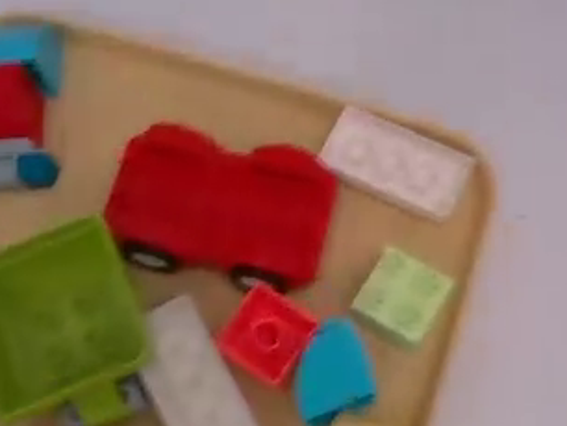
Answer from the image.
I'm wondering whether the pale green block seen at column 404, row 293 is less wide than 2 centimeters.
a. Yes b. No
b.
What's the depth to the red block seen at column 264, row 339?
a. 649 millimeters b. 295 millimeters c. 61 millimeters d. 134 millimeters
b.
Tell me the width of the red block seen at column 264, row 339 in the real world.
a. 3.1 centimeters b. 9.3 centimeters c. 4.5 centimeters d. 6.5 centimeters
a.
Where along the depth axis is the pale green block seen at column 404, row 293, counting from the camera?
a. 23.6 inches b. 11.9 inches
b.
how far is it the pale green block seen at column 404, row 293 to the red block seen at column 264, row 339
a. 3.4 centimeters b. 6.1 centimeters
b.
